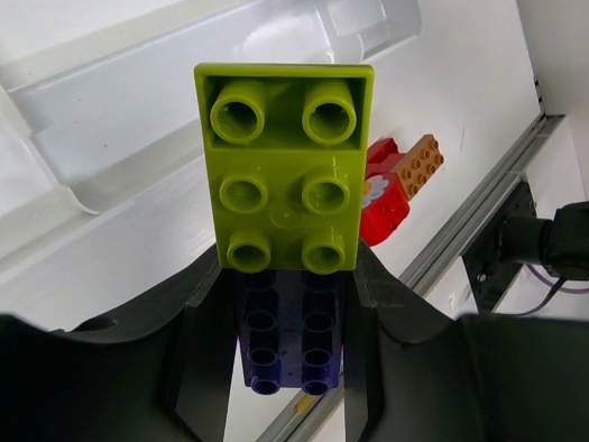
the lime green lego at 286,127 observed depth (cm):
8.8
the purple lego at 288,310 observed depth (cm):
11.9
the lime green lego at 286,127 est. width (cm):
3.2
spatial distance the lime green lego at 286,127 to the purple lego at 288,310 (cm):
5.4
